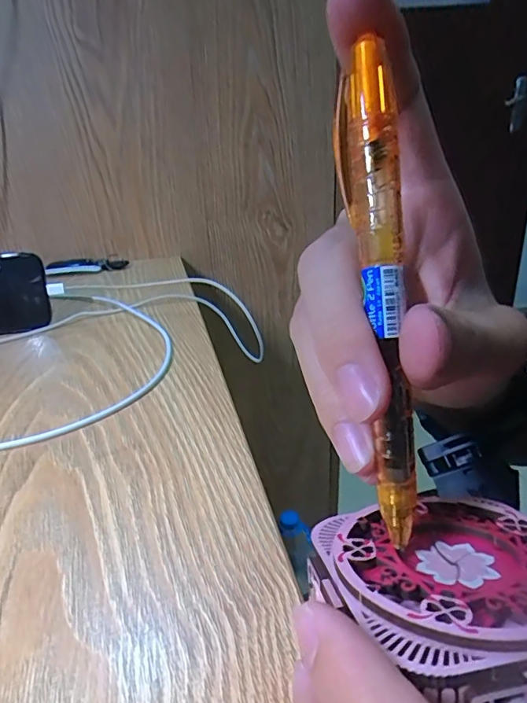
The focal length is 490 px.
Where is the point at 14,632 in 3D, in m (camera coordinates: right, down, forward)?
(-0.091, 0.103, 0.180)

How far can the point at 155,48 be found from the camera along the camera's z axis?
58.9cm

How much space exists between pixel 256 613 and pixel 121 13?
629mm

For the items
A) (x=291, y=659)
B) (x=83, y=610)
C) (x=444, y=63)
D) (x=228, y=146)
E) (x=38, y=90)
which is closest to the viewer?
(x=291, y=659)

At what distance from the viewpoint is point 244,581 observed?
196mm

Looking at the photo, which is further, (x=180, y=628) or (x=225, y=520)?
(x=225, y=520)

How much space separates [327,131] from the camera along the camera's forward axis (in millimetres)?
673

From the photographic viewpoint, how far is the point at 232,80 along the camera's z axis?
2.034ft

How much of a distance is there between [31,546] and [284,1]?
2.119ft

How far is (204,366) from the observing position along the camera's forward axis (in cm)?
37.2

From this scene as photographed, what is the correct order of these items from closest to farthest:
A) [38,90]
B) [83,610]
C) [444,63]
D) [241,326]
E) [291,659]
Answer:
1. [291,659]
2. [83,610]
3. [38,90]
4. [241,326]
5. [444,63]

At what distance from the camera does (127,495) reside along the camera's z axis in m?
0.25

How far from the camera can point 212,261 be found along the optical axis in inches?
28.03

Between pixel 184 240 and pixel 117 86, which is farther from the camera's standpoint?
pixel 184 240

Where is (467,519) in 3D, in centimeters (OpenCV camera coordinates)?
(6.1, 5.0, 14.7)

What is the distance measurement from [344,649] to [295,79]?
26.44 inches

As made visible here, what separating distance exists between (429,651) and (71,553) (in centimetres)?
16.4

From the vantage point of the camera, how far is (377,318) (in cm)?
12.7

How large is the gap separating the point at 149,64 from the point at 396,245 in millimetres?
588

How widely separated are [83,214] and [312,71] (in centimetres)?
34.9

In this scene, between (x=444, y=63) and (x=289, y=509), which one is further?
(x=444, y=63)

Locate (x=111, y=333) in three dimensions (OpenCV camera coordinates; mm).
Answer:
(-137, -17, 443)

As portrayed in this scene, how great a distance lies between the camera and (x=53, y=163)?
610mm
